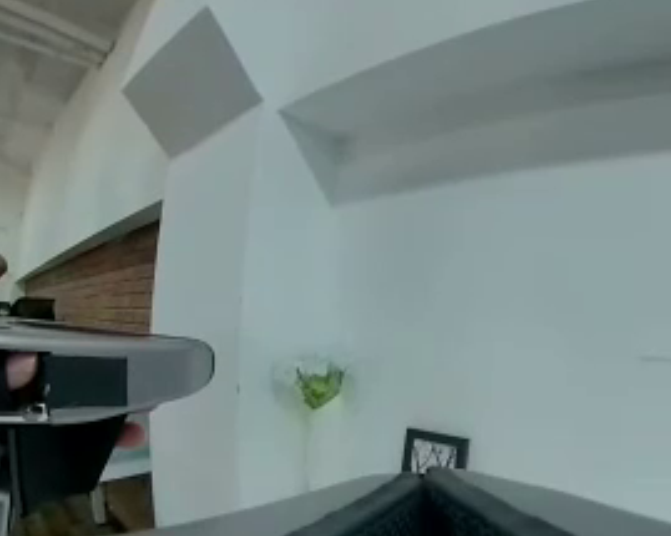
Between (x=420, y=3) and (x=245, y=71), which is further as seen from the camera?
(x=245, y=71)

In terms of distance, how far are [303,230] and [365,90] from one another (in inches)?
10.77

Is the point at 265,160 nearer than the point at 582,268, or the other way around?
the point at 582,268

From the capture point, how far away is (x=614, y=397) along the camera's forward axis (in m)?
0.384

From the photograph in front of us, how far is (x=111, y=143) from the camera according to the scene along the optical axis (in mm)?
1654

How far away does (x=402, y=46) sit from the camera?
0.506 meters

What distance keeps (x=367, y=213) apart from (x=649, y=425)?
1.910ft

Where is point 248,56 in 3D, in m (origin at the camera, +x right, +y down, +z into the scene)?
(-0.170, -0.377, 0.650)

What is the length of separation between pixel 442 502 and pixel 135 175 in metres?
1.459

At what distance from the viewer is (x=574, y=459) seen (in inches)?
15.88

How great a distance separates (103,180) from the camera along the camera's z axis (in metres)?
1.613

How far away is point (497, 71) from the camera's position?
0.501 meters

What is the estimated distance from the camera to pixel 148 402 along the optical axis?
0.138m

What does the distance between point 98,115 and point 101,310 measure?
1096mm

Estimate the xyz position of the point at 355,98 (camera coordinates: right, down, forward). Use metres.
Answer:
(0.026, -0.294, 0.633)

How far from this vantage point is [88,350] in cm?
12.7

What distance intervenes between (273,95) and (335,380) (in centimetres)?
52.0

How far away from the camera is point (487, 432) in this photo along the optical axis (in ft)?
1.632

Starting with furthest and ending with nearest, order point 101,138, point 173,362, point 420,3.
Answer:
point 101,138 → point 420,3 → point 173,362

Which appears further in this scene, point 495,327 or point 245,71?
point 245,71

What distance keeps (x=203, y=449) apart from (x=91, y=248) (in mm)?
1621

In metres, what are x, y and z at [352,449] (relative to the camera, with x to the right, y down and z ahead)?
(0.021, 0.335, 0.658)

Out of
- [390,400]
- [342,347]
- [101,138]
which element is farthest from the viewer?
[101,138]
